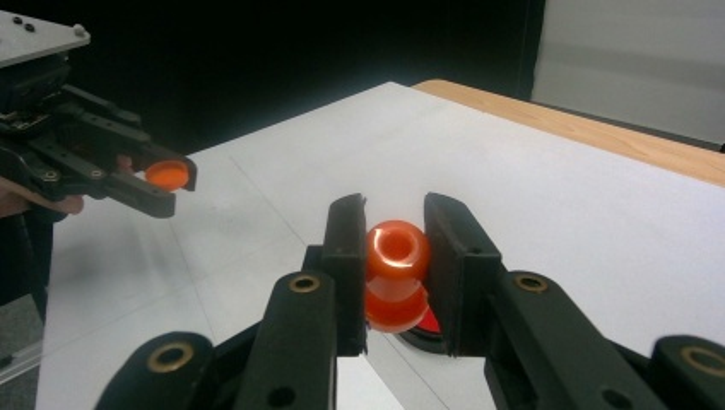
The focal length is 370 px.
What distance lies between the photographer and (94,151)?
0.266 meters

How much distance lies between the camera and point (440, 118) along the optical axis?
0.484 m

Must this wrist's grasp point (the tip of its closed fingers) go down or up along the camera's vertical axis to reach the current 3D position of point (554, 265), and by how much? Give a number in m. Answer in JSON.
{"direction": "down", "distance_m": 0.037}

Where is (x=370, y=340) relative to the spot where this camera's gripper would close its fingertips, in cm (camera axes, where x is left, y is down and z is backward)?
(0.4, 8.0, -12.3)

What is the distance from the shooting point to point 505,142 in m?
0.411

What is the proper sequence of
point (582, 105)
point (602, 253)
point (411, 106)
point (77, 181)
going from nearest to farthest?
point (77, 181) → point (602, 253) → point (411, 106) → point (582, 105)

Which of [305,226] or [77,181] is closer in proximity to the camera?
[77,181]

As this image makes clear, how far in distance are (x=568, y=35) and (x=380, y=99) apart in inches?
53.42

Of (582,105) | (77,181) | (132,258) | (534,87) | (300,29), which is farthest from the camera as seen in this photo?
(534,87)

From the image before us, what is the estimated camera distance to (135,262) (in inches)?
12.92

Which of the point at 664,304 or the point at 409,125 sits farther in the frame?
the point at 409,125

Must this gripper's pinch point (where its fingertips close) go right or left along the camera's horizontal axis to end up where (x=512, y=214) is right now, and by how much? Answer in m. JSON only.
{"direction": "right", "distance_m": 0.118}

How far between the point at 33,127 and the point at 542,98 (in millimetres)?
1862

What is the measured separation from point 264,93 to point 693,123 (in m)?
1.549

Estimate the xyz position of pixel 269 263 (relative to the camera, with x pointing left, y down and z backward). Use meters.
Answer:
(0.076, 0.049, -0.305)

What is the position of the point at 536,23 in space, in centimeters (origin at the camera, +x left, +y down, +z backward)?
(-69.6, -72.7, -147.5)

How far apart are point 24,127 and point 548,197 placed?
38.2 centimetres

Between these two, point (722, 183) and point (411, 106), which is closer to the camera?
point (722, 183)

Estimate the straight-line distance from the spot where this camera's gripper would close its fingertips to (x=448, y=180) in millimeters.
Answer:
268

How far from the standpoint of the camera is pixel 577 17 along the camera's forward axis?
4.775 ft

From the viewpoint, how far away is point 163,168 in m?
0.250

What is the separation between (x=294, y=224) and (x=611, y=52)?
1.608m

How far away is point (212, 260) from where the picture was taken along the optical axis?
317mm

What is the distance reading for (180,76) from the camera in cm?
55.2

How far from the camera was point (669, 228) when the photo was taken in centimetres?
27.5

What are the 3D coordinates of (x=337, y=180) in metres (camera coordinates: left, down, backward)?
(0.026, -0.026, -0.394)

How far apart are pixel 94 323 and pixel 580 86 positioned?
1806 millimetres
